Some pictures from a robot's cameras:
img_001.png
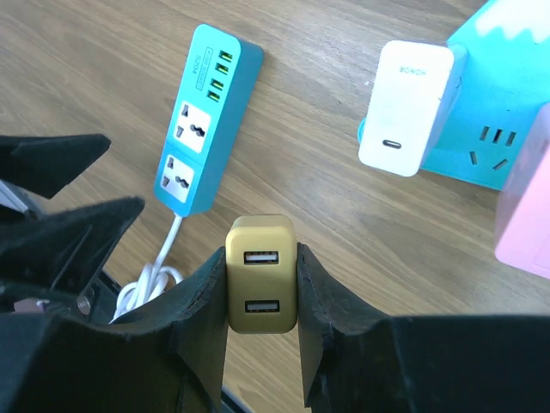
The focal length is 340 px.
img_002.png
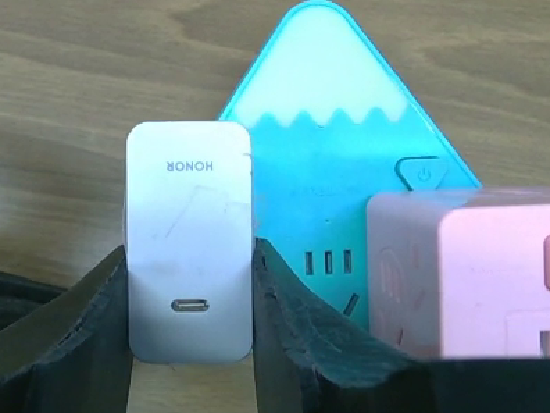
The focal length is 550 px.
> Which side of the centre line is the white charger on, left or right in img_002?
Left.
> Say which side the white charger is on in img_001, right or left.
Right.
